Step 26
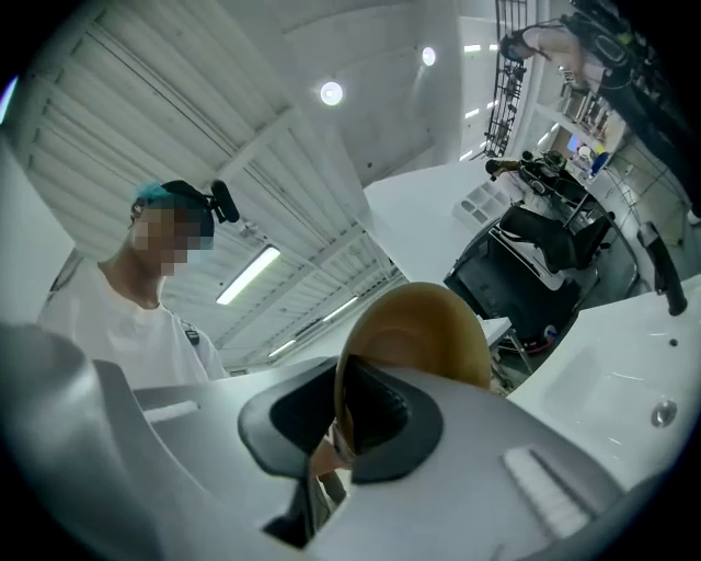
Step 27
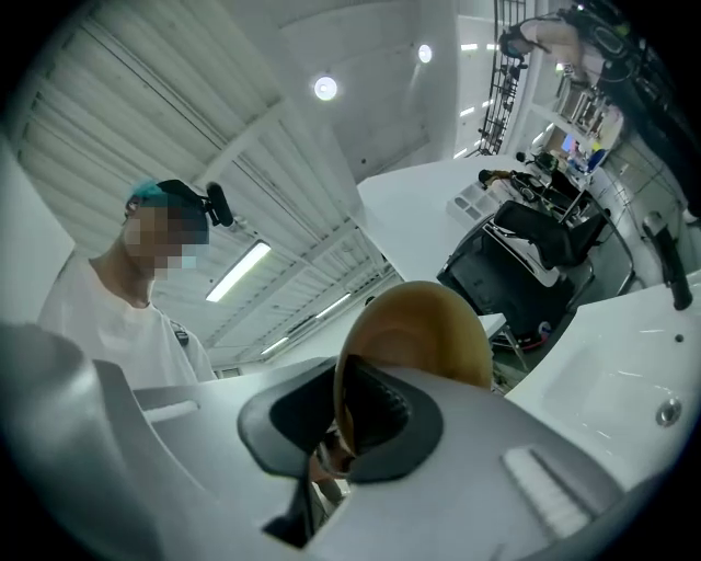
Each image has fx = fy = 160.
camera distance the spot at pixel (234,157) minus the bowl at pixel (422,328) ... 0.93 m
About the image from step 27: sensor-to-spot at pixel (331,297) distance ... 4.61 m
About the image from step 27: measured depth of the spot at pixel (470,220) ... 2.23 m
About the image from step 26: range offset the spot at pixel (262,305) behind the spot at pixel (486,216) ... 1.01 m
